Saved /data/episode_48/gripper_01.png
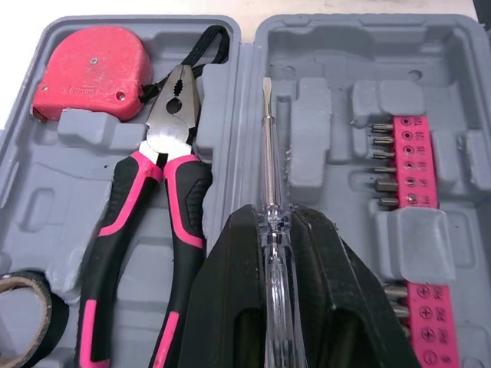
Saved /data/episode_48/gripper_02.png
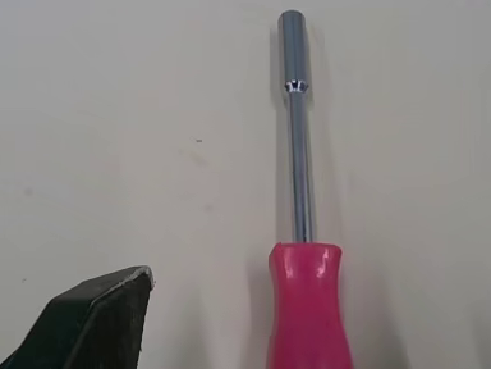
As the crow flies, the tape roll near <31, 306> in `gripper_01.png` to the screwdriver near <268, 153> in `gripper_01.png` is 5 in.
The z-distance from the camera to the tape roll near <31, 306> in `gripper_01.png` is 5 in.
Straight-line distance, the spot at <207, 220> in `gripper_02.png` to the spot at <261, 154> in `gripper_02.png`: 1 in.
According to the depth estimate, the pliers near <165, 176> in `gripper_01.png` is 6 in from the camera.
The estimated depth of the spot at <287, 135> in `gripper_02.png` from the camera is 6 in.
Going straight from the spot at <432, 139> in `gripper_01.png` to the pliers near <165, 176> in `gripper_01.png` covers 5 in.
